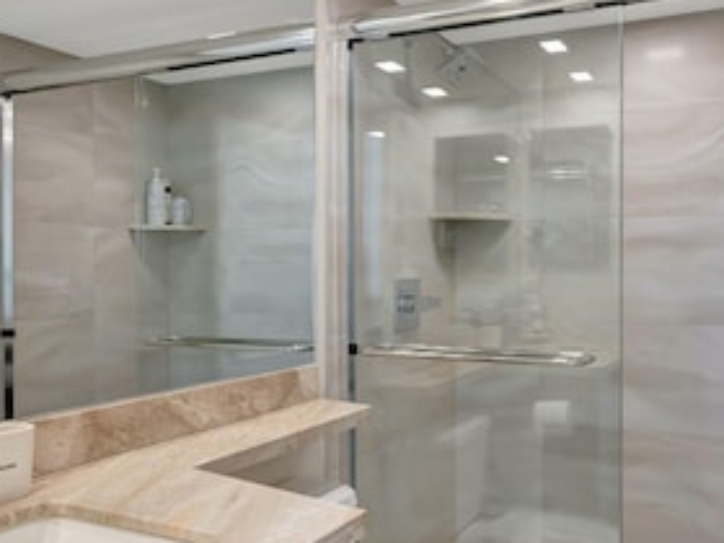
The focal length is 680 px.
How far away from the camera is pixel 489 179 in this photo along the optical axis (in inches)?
84.6

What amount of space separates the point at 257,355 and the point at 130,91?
69 centimetres

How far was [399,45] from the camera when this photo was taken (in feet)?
6.90

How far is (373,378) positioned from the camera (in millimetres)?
2121

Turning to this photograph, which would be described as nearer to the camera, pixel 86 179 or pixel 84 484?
pixel 84 484

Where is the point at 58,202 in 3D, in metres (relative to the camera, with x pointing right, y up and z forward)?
(-0.54, 0.12, 1.35)

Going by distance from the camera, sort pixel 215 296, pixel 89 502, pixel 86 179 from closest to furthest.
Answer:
pixel 89 502, pixel 86 179, pixel 215 296

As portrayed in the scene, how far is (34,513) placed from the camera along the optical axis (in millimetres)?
1088

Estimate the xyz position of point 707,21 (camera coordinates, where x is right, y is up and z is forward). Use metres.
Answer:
(1.23, 0.89, 2.30)

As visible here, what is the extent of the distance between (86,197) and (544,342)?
4.25ft

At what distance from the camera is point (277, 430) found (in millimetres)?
1550

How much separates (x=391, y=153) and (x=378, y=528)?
1178mm

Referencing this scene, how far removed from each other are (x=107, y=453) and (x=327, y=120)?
41.3 inches

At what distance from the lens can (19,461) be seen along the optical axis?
3.74ft

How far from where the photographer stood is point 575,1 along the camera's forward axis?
5.77 feet

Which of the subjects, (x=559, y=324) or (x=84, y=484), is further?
(x=559, y=324)

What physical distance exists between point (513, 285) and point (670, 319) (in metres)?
0.71

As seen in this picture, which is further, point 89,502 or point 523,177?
point 523,177

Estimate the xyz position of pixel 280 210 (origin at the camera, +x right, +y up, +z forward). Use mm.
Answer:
(-200, 159, 1891)

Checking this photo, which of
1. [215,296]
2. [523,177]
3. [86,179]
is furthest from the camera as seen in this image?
[523,177]

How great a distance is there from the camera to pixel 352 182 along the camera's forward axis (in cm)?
205

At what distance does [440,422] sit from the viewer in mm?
2329

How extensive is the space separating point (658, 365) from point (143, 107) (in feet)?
6.15
